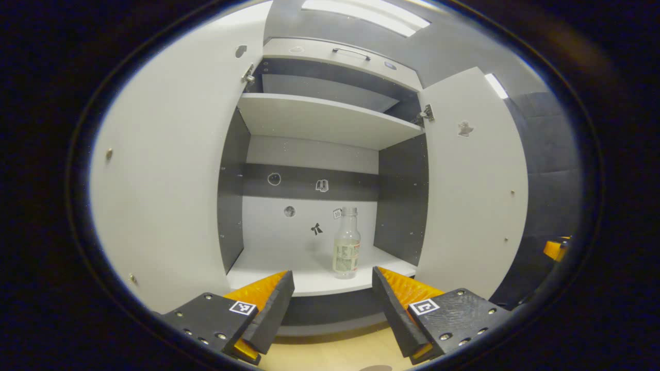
<question>Work out how far the point at column 295, row 283 is from the camera's viewpoint. Measure in centimeters.</question>
<answer>32.4 centimetres</answer>
<question>Which object, the point at column 327, row 165 or the point at column 366, row 126, has more distance to the camera?</question>
<answer>the point at column 327, row 165</answer>
<question>Would the point at column 396, row 277 be farther from the viewpoint than the point at column 212, row 166? Answer yes or no.</question>
<answer>no</answer>
<question>Which is the closer of the two, the point at column 383, row 154 or the point at column 332, row 65?</question>
<answer>the point at column 332, row 65</answer>
